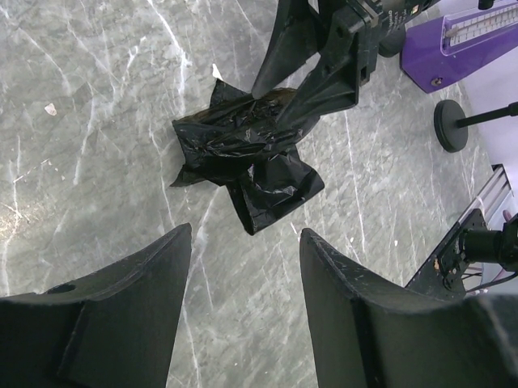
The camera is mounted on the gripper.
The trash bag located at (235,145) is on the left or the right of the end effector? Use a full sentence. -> With respect to the fingers, the trash bag located at (235,145) is located on the left.
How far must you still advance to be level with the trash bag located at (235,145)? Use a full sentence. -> Counting only the direction the gripper points, the trash bag located at (235,145) is ahead of the jaw tips by 15.1 centimetres.
